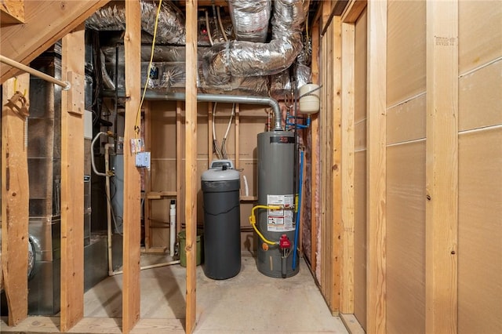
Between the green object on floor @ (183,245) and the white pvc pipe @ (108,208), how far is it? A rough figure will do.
About 0.8 m.
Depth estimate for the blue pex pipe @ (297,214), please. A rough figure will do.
Depth: 2.5 m.
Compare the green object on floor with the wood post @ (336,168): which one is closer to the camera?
Looks like the wood post.
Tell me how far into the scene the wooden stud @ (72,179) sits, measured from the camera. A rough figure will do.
Maybe 1.7 m.
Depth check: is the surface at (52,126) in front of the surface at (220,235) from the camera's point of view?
yes
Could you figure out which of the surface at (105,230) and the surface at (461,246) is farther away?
My answer is the surface at (105,230).
